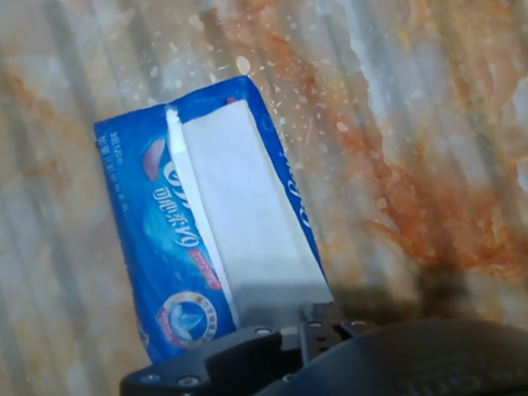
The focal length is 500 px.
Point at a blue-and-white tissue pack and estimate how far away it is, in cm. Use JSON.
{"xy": [220, 246], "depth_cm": 24.9}
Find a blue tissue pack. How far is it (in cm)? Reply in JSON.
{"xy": [183, 312], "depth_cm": 25.0}
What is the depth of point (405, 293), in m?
0.307
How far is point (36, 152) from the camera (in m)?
0.310
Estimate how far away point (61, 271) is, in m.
0.308
